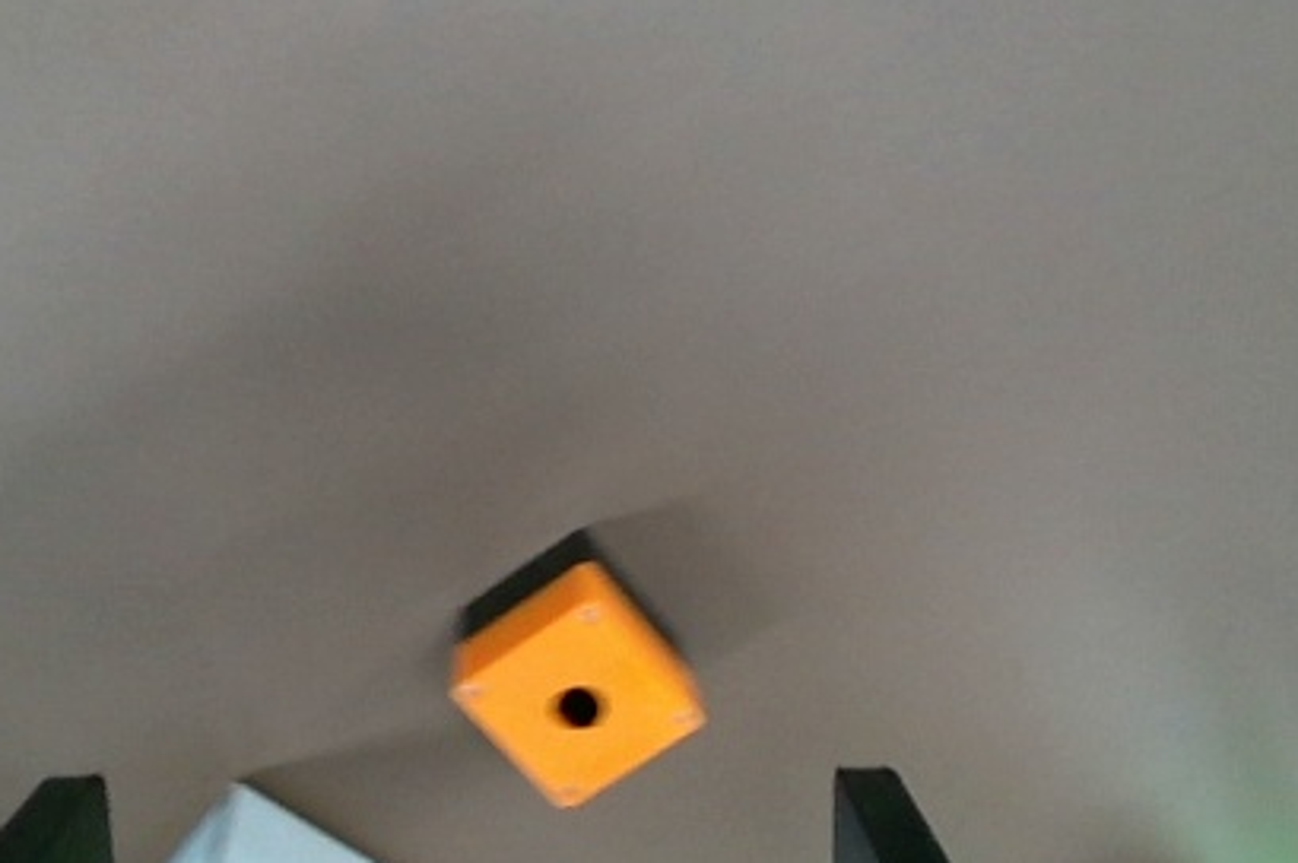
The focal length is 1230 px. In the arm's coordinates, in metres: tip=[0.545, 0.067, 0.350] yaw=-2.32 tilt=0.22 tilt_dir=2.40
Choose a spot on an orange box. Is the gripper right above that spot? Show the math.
Orange box: at (569, 677)
Spot straight below the gripper: (514, 207)
Error right in the picture ≈ 0.020 m
Error up in the picture ≈ -0.181 m
Picture right, in the arm's axes = (cos(yaw), sin(yaw)) = (cos(-2.32), sin(-2.32)) = (-0.681, -0.732)
Picture up, in the arm's axes = (-sin(yaw), cos(yaw)) = (0.732, -0.681)
Move = error right × picture right + error up × picture up = 0.020 × (-0.681, -0.732) + (-0.181) × (0.732, -0.681) = (-0.146, 0.109) m
Goal = tip + move = (0.545, 0.067) + (-0.146, 0.109) = (0.399, 0.176) m
Distance to move = √((-0.146)² + 0.109²) = 0.182 m
Lined up (within 0.02 m)? 0.182 ≥ 0.02, so no
